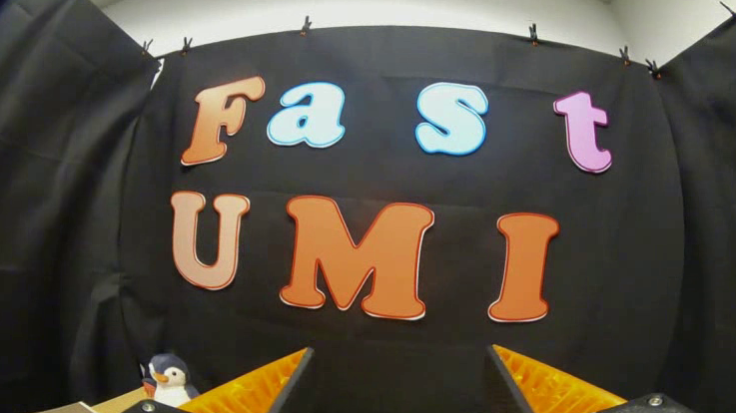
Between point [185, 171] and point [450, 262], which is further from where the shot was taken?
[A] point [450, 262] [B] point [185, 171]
B

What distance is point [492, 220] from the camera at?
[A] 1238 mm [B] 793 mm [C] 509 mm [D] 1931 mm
B

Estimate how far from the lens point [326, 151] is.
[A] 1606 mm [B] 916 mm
B

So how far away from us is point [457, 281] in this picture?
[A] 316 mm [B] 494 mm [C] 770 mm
C

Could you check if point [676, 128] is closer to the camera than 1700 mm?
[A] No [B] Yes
B

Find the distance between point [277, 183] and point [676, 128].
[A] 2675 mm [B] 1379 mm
B

